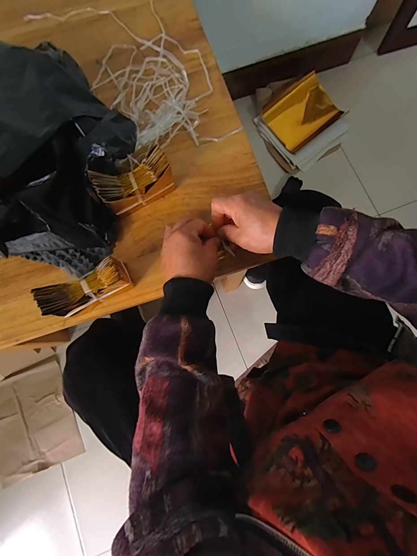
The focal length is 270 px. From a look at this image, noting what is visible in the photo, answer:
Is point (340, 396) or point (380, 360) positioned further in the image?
point (380, 360)

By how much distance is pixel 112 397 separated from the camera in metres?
0.387

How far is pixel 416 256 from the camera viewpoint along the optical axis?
26.5 centimetres

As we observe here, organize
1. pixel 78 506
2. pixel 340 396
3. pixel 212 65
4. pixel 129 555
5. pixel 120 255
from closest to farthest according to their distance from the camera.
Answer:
pixel 129 555
pixel 340 396
pixel 120 255
pixel 212 65
pixel 78 506

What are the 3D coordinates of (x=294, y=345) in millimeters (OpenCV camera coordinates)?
(132, 102, 417)

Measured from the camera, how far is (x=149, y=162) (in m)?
0.381

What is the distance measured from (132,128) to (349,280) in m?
0.354

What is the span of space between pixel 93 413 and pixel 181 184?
36.2 cm

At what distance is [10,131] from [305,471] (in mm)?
511

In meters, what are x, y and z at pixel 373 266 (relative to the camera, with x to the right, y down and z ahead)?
(0.171, -0.012, 0.283)

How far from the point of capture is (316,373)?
336mm

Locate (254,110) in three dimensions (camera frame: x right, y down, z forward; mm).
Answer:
(167, -603, 982)

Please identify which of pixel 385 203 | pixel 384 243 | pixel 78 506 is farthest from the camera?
pixel 385 203

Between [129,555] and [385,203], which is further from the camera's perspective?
[385,203]

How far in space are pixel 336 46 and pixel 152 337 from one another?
1.155m

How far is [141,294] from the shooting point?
15.76 inches

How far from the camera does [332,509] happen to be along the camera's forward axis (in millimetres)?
159

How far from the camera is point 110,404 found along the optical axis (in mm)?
380

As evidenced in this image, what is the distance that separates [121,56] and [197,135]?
209 millimetres

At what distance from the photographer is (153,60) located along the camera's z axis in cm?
46.4

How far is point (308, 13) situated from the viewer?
805 millimetres

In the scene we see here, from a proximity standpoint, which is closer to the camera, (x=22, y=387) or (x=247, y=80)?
(x=22, y=387)

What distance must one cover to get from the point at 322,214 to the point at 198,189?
0.206 metres
